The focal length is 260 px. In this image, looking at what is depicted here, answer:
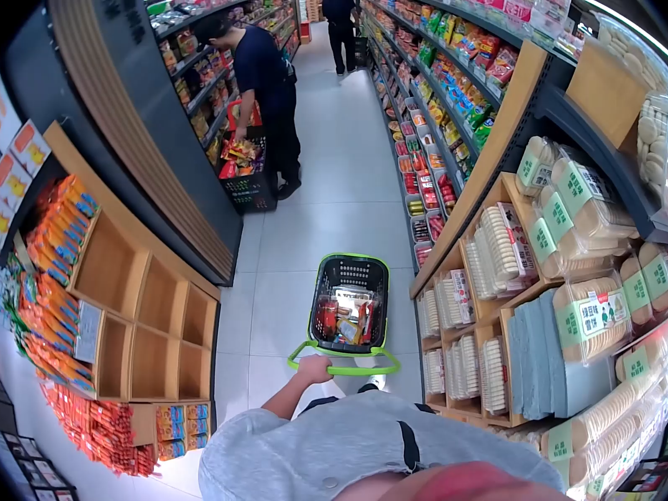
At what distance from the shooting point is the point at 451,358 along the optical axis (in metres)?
0.937

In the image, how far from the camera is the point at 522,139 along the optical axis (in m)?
0.491

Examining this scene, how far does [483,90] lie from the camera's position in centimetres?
67.4

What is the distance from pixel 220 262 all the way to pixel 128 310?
2.423ft

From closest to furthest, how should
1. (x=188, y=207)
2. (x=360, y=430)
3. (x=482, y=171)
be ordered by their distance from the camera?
(x=360, y=430)
(x=482, y=171)
(x=188, y=207)

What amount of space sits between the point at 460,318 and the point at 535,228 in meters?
0.592

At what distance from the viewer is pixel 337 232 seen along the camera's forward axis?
1968 millimetres

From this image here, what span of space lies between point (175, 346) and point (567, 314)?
1.523 m

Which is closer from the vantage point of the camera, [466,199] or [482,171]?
[482,171]

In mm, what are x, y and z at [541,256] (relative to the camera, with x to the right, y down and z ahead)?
(462, 9, 437)

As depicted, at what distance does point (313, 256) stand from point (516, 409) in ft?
5.288

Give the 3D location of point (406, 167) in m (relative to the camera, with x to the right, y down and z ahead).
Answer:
(0.545, -0.631, 1.821)

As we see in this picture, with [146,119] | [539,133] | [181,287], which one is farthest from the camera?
[181,287]

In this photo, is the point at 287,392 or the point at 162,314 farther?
the point at 162,314

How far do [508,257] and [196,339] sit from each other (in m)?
1.628

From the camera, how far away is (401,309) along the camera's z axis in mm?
1533

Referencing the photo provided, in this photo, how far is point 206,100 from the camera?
1.368 meters

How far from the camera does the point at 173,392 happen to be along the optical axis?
96.7 centimetres

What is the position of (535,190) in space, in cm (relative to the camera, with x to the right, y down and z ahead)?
(52.4, -16.2, 50.6)

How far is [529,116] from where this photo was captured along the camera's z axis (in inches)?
16.56

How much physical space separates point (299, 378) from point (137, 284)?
0.816 m

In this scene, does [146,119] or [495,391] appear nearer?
[495,391]

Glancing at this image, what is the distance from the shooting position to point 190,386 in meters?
1.252
